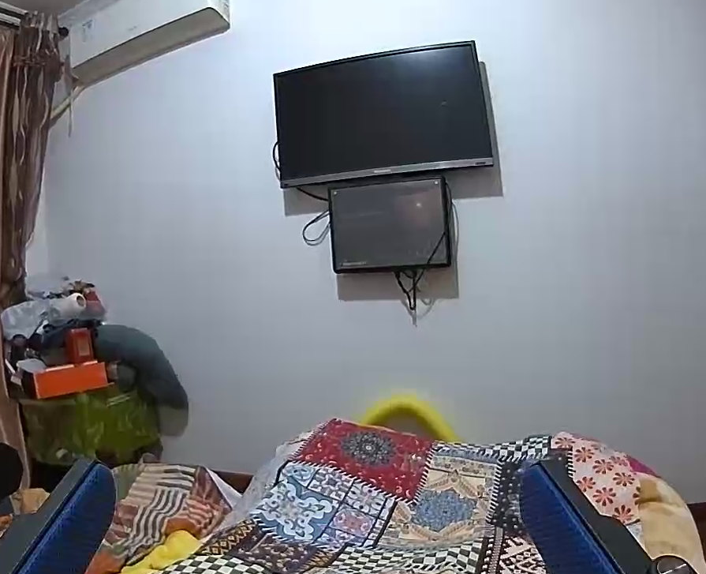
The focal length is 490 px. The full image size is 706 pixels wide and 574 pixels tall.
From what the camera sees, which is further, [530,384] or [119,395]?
[119,395]

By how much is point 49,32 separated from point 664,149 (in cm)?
280.6

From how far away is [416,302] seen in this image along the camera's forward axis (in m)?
1.632

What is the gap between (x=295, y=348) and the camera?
1.762m

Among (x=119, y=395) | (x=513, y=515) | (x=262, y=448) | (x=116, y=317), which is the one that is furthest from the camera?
(x=116, y=317)

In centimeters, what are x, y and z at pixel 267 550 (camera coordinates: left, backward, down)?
(11.1, -58.8, 35.7)

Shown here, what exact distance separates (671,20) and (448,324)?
1441 mm

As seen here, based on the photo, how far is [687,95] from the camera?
1316mm

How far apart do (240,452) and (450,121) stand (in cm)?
146.6

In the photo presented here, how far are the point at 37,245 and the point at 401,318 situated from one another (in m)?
1.794

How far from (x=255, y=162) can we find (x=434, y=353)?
3.110 ft

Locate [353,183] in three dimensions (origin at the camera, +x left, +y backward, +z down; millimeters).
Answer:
(-3, -1613, -346)

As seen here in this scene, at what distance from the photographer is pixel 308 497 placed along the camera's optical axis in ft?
2.509

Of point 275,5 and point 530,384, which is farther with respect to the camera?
point 275,5

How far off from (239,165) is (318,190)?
34.1cm

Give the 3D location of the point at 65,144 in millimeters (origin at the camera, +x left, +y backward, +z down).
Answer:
(1410, -2061, -748)

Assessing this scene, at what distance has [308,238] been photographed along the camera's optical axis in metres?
1.729

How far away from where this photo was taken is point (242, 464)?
6.083 ft

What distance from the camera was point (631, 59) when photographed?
4.491 feet

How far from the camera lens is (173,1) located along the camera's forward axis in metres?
1.711

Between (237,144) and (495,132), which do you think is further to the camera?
(237,144)

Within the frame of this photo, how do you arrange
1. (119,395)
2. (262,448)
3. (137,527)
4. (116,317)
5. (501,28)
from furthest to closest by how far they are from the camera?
(116,317)
(262,448)
(119,395)
(501,28)
(137,527)

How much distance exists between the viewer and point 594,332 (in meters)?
1.465
